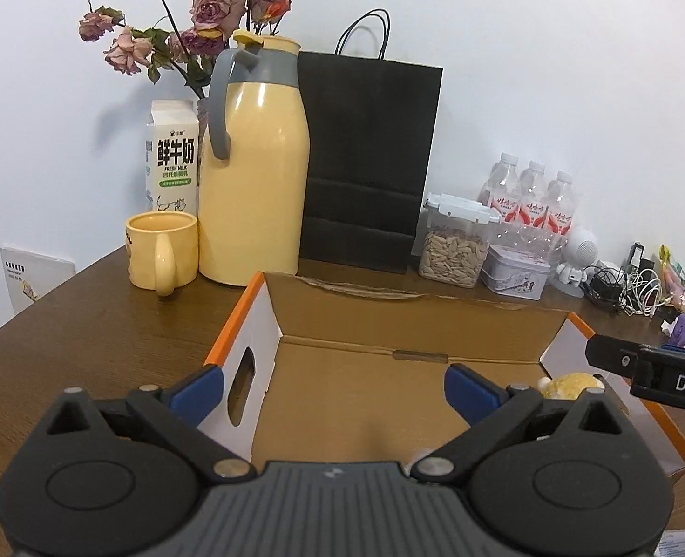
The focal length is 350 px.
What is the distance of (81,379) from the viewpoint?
0.23 m

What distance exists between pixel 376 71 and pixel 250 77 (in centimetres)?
19.9

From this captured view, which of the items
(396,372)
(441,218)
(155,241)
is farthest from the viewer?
(441,218)

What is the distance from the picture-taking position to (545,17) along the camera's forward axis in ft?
1.49

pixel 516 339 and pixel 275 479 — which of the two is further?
pixel 516 339

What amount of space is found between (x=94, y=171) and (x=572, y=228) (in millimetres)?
1079

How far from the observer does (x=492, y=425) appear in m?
0.07

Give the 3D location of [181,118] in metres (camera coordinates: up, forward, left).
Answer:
(0.240, 0.441, 0.239)

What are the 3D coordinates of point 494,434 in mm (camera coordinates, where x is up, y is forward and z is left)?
(-37, 71, -36)

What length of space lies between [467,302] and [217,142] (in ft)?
1.01

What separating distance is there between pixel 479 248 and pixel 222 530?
0.53m

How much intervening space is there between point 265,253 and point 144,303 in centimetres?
16.1

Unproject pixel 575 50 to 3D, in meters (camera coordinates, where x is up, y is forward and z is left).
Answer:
(0.465, 0.471, -0.478)

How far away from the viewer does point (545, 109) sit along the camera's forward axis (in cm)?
53.4

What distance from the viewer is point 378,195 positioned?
1.694 feet

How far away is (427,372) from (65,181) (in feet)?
2.99

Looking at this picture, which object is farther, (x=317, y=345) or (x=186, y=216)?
(x=186, y=216)

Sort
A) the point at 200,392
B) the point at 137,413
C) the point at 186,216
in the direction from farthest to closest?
the point at 186,216
the point at 200,392
the point at 137,413

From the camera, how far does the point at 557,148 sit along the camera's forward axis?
1.840ft

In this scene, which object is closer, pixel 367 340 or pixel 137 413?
pixel 137 413

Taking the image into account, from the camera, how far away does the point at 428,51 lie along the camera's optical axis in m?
0.52

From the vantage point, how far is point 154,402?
8.1cm

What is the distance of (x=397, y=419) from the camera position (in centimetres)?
26.0
